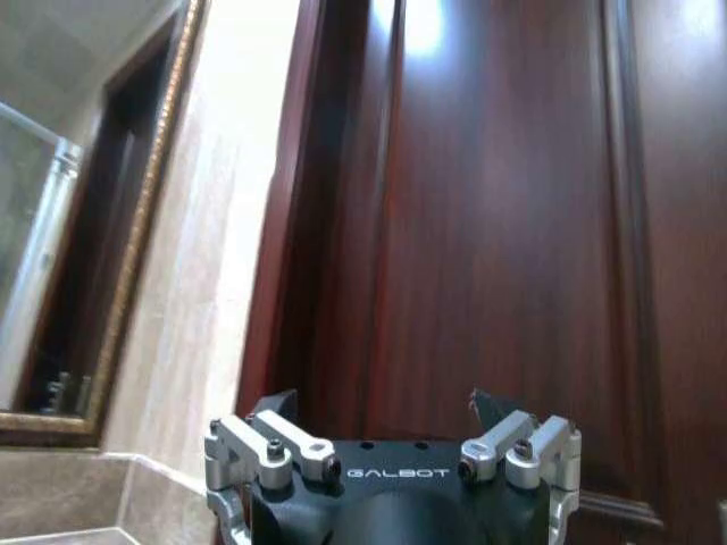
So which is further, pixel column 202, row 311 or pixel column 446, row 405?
Pixel column 202, row 311.
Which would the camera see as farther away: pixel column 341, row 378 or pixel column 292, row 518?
Pixel column 341, row 378.
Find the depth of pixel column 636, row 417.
~420 millimeters.
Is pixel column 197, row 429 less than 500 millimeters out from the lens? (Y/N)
N.
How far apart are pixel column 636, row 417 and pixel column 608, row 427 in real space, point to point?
~30 millimeters.
